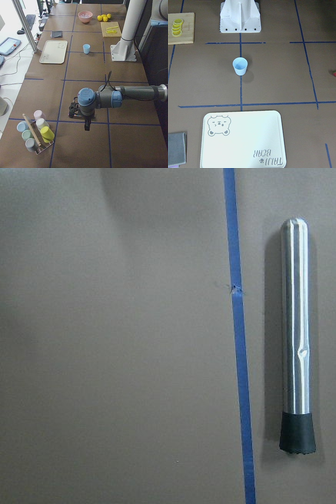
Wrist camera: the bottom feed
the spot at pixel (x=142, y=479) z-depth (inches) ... 13
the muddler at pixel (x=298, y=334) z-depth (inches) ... 12
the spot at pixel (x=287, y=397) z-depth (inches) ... 13
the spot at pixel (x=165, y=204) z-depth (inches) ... 13
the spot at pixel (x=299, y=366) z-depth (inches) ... 12
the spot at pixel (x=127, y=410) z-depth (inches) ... 13
